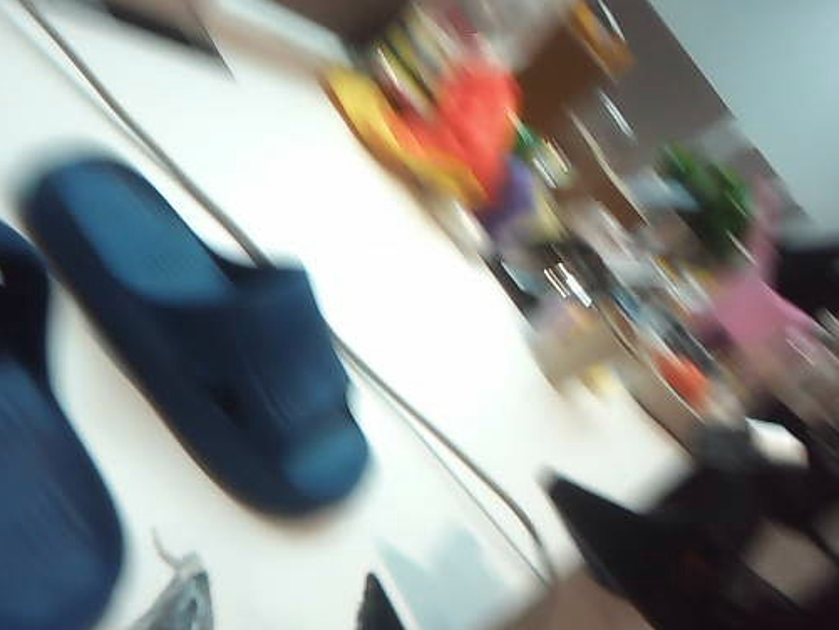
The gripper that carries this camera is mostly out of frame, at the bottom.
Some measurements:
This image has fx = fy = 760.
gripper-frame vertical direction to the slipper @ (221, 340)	down
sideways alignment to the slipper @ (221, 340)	left by 0.07 m
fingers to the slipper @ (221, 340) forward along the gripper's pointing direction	0.27 m
